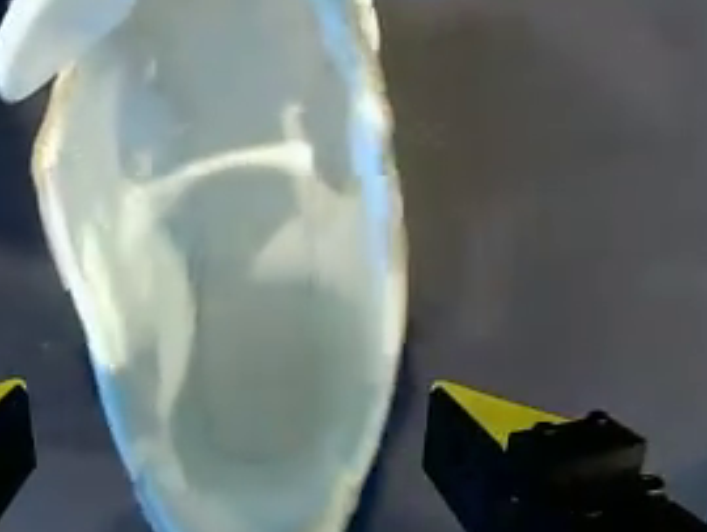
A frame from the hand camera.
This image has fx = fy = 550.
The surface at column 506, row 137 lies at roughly 23.6 cm from the camera.
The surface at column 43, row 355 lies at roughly 21.2 cm from the camera.
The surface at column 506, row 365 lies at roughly 25.0 cm from the camera.
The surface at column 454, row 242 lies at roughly 23.7 cm from the camera.
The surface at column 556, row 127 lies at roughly 24.0 cm from the camera.
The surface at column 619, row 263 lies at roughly 25.5 cm from the camera.
